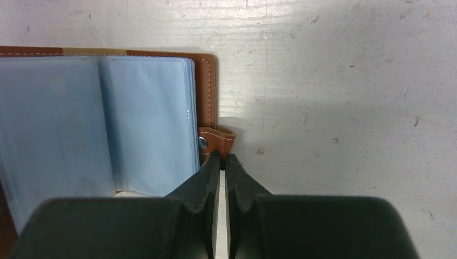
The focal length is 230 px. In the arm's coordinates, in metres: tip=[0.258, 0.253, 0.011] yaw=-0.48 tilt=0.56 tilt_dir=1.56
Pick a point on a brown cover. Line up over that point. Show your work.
Brown cover: pixel (219, 136)
Spot straight below the gripper: (224, 154)
Gap right in the picture ≈ 0.001 m
Gap up in the picture ≈ 0.016 m
Picture right, in the arm's axes = (cos(yaw), sin(yaw)) = (cos(-0.48), sin(-0.48)) = (0.887, -0.462)
Picture up, in the arm's axes = (-sin(yaw), cos(yaw)) = (0.462, 0.887)
Move = gap right × picture right + gap up × picture up = 0.001 × (0.887, -0.462) + 0.016 × (0.462, 0.887) = (0.008, 0.014) m
Goal = tip + move = (0.258, 0.253) + (0.008, 0.014) = (0.266, 0.267) m
Distance to move = √(0.008² + 0.014²) = 0.016 m
Lined up already (within 0.02 m)? 0.016 < 0.02, so yes
